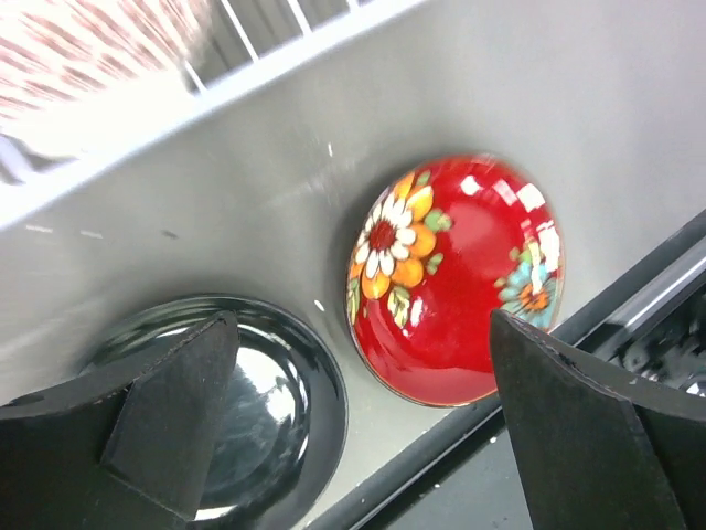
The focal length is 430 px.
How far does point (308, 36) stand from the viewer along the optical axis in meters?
0.23

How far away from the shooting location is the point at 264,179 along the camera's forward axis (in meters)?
0.23

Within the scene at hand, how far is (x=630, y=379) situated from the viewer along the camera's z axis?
86 millimetres

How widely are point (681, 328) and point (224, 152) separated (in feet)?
1.28

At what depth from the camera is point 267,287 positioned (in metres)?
0.24

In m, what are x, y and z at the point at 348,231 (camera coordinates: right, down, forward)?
(-0.006, -0.020, 0.254)

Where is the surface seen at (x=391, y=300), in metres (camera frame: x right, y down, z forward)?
(0.020, 0.021, 0.262)

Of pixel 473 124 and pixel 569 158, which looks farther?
pixel 569 158

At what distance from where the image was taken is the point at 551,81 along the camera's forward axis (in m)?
0.29

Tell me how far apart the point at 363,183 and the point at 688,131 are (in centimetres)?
29.7

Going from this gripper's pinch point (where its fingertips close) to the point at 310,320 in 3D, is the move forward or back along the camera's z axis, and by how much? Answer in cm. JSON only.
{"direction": "forward", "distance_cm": 10.3}

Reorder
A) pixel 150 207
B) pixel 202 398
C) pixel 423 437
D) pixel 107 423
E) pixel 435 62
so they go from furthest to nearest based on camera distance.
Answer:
pixel 423 437
pixel 435 62
pixel 150 207
pixel 202 398
pixel 107 423

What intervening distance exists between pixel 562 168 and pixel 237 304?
243 millimetres

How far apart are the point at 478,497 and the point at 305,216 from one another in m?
0.24

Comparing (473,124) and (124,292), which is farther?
(473,124)

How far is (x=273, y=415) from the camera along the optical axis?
242 mm

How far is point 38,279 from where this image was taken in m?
0.20

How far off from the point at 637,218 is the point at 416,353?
222 mm

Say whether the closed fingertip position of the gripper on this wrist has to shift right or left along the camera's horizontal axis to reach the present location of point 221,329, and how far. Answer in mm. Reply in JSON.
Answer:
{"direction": "left", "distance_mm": 43}

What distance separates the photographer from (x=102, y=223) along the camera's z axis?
0.678 feet

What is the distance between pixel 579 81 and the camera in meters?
0.30

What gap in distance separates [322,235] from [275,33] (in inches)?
4.32

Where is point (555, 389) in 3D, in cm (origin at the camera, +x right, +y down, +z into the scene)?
(4.4, 2.8, 9.6)

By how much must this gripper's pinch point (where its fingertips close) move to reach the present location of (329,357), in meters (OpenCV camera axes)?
(-0.017, 0.032, 0.092)

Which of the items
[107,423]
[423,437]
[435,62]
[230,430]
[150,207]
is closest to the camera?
[107,423]

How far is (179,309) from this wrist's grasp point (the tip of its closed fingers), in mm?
105

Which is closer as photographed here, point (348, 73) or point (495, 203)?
point (348, 73)
